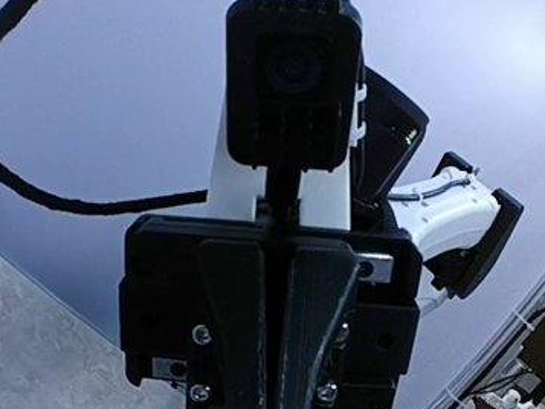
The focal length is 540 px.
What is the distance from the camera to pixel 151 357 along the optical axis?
0.180 meters

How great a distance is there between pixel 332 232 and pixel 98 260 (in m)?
0.635

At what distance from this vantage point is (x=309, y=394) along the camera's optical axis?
0.114 metres

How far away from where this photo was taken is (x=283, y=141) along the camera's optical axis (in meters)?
0.150

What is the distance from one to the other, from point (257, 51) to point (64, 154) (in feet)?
2.171

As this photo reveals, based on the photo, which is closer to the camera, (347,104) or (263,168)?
(347,104)

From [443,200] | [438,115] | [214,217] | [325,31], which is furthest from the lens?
[438,115]

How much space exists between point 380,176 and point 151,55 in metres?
0.529

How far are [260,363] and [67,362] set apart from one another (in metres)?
0.541

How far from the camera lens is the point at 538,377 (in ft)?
2.422

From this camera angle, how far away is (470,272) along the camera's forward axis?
465mm

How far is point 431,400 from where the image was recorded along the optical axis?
0.762 metres

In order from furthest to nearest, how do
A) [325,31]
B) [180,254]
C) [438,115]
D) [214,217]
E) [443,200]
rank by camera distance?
1. [438,115]
2. [443,200]
3. [214,217]
4. [180,254]
5. [325,31]

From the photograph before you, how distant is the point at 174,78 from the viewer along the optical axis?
707 millimetres

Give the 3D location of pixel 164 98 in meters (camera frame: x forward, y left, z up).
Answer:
(0.712, 0.144, 0.145)

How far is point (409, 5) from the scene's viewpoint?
68.0 centimetres

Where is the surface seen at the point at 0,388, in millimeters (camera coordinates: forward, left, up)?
(469, 270, -183)

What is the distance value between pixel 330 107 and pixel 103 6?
2.144 ft

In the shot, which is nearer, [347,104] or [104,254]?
[347,104]

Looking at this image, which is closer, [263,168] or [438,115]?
[263,168]

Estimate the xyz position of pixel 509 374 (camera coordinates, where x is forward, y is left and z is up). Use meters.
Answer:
(0.726, -0.358, -0.243)

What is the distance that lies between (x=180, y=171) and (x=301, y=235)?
0.574 m

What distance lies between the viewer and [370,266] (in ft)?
0.587
